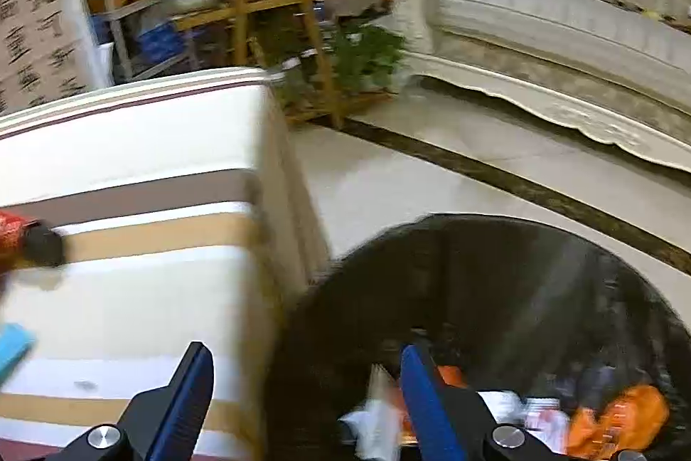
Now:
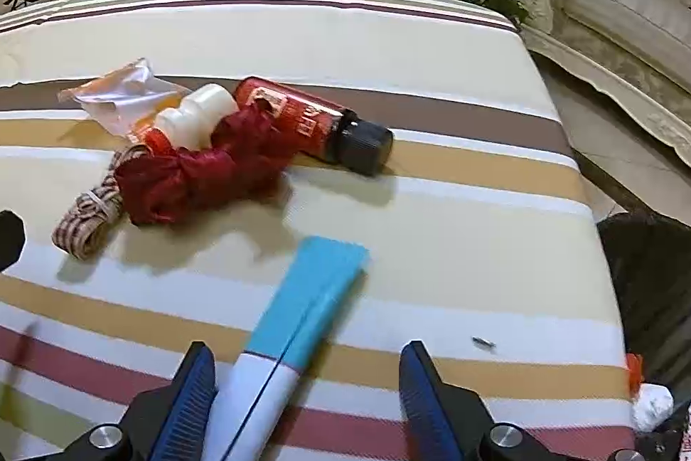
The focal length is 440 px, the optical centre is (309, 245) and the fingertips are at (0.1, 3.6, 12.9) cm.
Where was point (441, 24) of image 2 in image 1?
[184, 101]
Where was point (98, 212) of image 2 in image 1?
out of view
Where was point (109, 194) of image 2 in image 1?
out of view
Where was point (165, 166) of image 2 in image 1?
out of view
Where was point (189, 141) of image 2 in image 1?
out of view
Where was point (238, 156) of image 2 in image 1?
out of view
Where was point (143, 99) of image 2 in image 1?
out of view
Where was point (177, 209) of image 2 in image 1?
out of view
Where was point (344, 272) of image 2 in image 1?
[11, 346]
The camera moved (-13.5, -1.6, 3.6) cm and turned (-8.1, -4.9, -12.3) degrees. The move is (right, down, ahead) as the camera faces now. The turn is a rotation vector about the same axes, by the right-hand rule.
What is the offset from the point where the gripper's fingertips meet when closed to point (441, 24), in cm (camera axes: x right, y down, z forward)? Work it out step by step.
In image 1: (184, 101)
Lens distortion: too large to triangulate
Depth ≈ 27.4 cm
Right of the camera ≈ 9.4 cm
Down from the camera ≈ -15.7 cm
Offset = (right, down, depth) − fingertips = (9.4, -15.7, 27.4) − (0.1, 3.6, 12.9) = (9.3, -19.3, 14.5) cm
Is that point where the fingertips would close? no
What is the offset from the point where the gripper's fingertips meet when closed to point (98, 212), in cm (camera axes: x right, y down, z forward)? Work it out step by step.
In image 1: out of view, so can't triangulate
Depth ≈ 15.3 cm
Right of the camera ≈ -8.0 cm
Down from the camera ≈ -1.2 cm
Offset = (right, down, depth) − fingertips = (-8.0, -1.2, 15.3) − (0.1, 3.6, 12.9) = (-8.1, -4.8, 2.4) cm
Is that point where the fingertips would close? no
